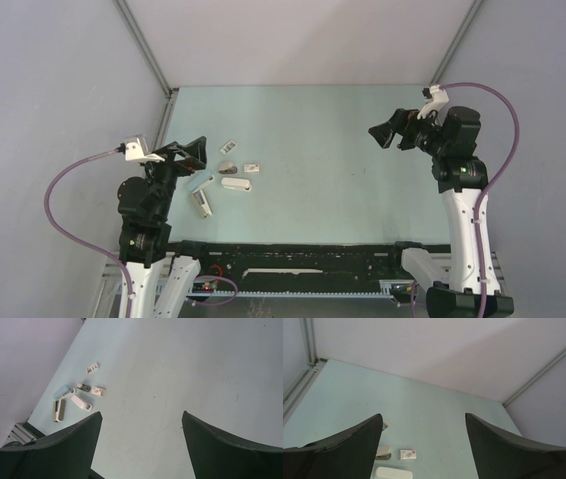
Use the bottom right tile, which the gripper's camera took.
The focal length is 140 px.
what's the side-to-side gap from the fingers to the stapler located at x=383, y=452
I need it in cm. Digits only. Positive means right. -12.0
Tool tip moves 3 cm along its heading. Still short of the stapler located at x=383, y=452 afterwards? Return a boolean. true
